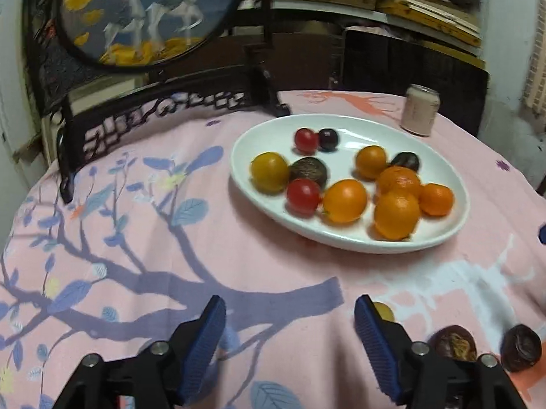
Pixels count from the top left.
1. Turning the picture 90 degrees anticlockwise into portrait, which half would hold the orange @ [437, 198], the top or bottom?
top
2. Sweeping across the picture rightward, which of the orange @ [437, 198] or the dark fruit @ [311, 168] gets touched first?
the dark fruit
